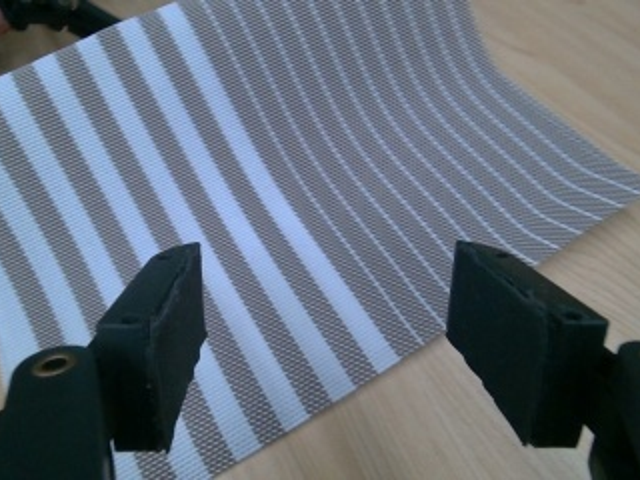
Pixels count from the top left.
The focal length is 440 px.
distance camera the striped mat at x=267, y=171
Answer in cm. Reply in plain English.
The camera is 23.5 centimetres from the striped mat at x=267, y=171.
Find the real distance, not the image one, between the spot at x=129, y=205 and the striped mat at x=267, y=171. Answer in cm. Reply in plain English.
Estimated: 7.5 centimetres.
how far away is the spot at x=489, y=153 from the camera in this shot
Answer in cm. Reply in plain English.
The depth is 24.2 centimetres.
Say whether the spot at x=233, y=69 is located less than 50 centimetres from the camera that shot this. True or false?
True.
